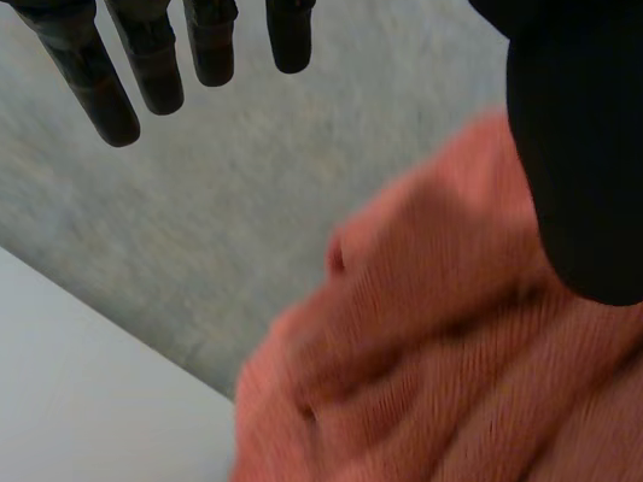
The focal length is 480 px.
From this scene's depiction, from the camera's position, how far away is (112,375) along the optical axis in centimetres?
39.4

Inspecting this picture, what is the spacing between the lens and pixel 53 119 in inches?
17.15

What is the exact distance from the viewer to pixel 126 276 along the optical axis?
1.536 feet

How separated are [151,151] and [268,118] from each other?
11.9 cm

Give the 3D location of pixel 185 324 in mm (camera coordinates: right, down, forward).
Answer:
(-142, 87, 486)

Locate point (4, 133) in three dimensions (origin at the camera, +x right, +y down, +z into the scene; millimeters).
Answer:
(-295, -101, 430)

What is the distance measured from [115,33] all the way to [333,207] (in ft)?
0.870

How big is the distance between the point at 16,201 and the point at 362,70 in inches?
14.21

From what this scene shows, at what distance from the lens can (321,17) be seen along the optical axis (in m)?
0.469

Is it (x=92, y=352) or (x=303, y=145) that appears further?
(x=303, y=145)

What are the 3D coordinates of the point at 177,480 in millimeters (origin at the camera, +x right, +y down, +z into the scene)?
(-106, 177, 339)

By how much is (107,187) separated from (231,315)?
0.177 m

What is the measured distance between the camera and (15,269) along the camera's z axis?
1.402 feet

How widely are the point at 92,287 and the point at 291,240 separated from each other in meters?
0.205

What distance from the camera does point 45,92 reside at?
431 millimetres

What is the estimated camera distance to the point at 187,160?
0.463 metres

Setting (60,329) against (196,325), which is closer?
(60,329)

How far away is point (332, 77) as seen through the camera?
47.8 cm

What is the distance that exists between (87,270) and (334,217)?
255mm

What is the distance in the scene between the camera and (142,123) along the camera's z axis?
45.0 centimetres

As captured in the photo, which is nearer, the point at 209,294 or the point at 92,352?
the point at 92,352
